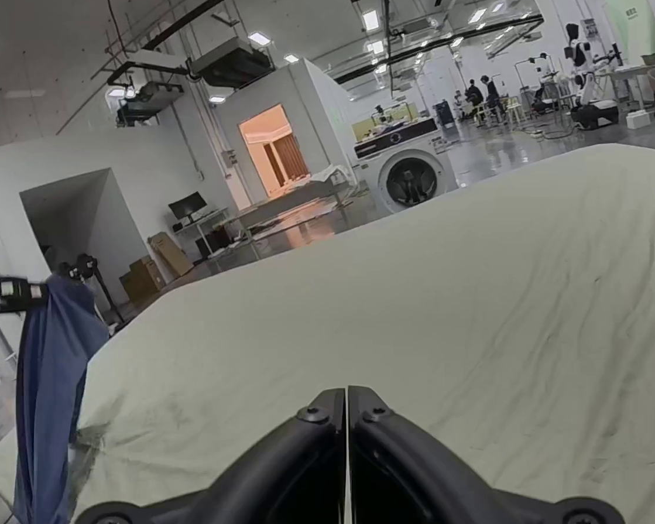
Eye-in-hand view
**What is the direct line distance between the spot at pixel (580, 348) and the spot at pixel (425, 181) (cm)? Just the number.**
209.2

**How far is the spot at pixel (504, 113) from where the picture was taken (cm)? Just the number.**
679.0

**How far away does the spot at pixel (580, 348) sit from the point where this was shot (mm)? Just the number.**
282

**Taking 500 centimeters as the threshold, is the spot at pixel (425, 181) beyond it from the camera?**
No

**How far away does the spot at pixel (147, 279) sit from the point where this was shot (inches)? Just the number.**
209.0

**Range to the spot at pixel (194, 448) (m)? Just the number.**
0.408

